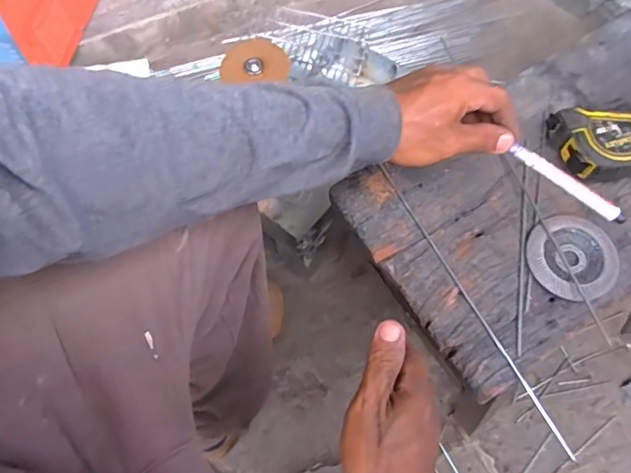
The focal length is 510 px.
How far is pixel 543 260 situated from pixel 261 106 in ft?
0.977

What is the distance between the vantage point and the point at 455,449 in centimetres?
76.6

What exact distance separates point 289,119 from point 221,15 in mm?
872

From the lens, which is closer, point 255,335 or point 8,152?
point 8,152

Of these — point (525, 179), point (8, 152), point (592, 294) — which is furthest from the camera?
point (525, 179)

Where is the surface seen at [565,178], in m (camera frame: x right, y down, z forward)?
(0.206, -0.048, 0.407)

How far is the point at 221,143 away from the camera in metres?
0.316

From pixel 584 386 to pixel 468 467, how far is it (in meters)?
0.229

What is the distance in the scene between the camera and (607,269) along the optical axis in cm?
45.2

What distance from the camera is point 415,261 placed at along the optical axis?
47.3 cm

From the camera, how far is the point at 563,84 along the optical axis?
548 millimetres

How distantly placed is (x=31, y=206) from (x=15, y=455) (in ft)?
0.758

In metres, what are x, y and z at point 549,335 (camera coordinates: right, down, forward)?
(0.209, 0.088, 0.442)

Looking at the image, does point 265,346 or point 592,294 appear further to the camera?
point 265,346

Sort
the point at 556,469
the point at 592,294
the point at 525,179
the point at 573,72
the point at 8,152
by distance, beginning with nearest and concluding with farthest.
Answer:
the point at 8,152 → the point at 592,294 → the point at 525,179 → the point at 573,72 → the point at 556,469

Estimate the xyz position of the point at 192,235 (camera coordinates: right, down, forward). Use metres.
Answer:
(-0.101, -0.001, 0.426)

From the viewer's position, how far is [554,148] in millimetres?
506

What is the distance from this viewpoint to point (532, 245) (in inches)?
18.47

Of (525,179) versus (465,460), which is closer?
(525,179)

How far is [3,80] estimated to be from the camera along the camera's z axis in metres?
0.263

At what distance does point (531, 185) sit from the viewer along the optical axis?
49.7 cm

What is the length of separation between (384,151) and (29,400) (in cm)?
32.9

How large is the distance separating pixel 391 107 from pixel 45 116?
213 millimetres
